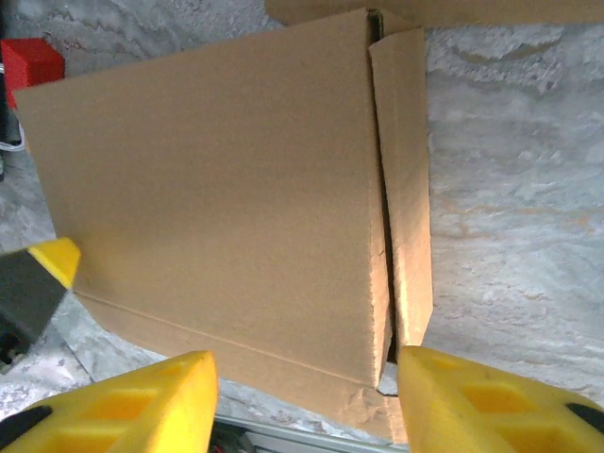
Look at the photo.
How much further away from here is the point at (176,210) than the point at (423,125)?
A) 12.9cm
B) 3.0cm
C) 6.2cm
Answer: B) 3.0cm
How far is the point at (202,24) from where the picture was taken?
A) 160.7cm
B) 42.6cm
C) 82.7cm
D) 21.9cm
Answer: D) 21.9cm
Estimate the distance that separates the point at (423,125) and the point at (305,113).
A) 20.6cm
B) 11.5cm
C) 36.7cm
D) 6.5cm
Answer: D) 6.5cm
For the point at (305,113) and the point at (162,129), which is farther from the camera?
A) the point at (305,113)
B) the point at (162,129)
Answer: B) the point at (162,129)
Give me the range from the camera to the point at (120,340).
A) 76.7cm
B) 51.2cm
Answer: B) 51.2cm
